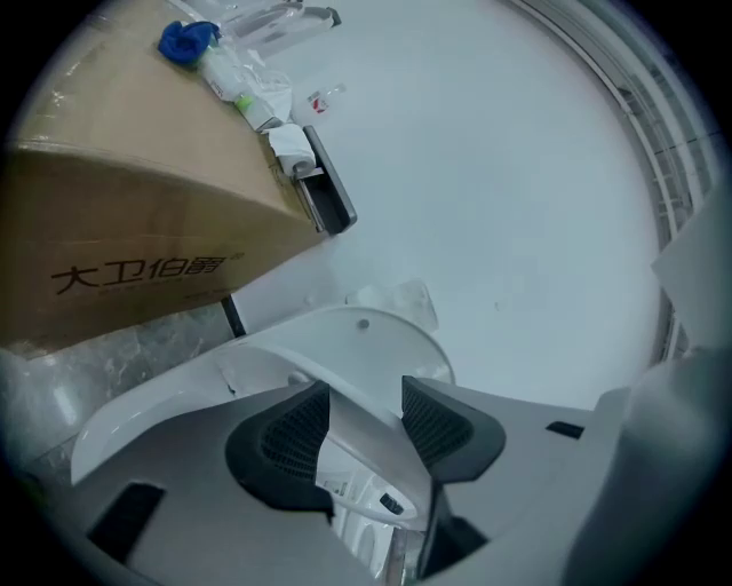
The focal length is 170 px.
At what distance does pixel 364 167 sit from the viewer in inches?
18.36

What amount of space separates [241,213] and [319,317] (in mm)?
197

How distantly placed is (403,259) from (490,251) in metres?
0.272

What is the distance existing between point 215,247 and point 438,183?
1.919 feet

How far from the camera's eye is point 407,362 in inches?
9.72

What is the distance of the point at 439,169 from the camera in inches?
17.03

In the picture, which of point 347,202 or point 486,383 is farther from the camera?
point 486,383

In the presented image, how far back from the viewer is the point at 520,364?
476mm

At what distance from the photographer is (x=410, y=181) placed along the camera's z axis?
45.4cm

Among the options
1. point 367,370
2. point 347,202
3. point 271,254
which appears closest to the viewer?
point 367,370

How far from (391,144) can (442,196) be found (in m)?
0.230

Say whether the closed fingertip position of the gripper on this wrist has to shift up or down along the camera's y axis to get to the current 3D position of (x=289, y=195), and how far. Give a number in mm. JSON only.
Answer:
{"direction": "up", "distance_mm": 245}

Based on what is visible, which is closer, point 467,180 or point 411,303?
point 411,303

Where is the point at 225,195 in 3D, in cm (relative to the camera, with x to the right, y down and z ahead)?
(-16.9, -12.0, 15.8)

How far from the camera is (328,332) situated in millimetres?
245

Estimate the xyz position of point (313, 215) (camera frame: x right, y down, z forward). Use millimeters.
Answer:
(-116, -176, 360)

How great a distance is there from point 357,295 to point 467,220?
1.396 ft

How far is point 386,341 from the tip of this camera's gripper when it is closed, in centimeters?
13.8

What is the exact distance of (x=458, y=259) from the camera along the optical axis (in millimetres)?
474

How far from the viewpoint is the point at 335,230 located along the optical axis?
0.430 metres

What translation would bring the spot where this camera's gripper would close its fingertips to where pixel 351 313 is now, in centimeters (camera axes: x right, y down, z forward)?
(-2.8, -2.6, 13.1)

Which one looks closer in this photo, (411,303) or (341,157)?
(411,303)

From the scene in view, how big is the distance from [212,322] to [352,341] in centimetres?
71.6

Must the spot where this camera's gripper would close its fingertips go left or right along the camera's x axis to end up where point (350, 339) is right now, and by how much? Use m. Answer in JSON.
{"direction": "left", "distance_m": 0.030}

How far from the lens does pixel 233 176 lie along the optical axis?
0.157m

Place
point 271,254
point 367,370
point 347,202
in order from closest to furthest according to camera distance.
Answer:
point 367,370 → point 347,202 → point 271,254

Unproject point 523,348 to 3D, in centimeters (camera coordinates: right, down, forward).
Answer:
(55.6, 19.3, 46.9)
